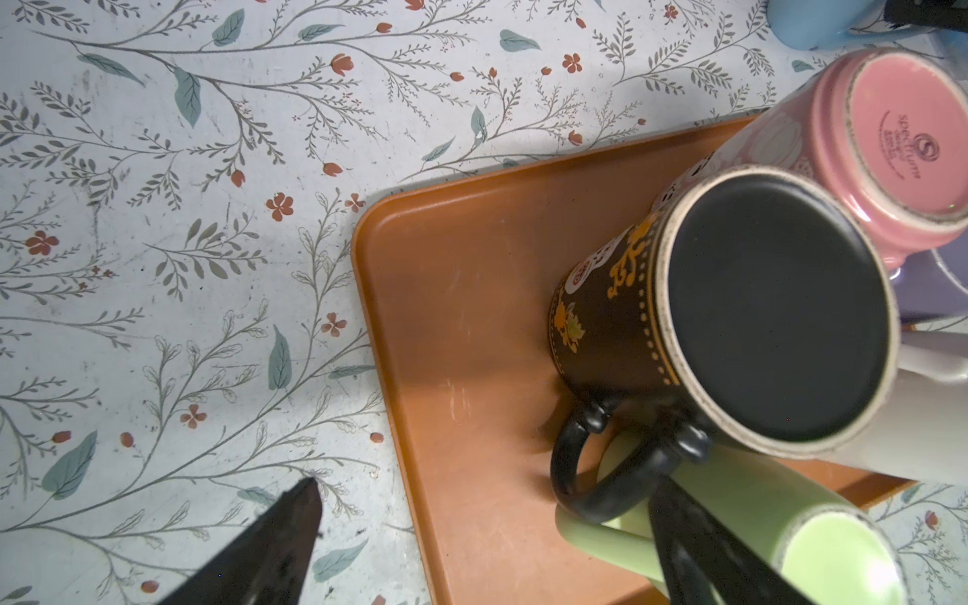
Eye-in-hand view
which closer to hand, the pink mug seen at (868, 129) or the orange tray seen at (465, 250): the orange tray
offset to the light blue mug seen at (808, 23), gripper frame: right 27.1 cm, up 15.5 cm, forward 28.1 cm
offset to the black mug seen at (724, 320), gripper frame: right 8.7 cm, up 2.8 cm, forward 4.3 cm
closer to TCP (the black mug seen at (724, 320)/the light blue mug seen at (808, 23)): the black mug
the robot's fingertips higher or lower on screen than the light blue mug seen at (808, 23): lower
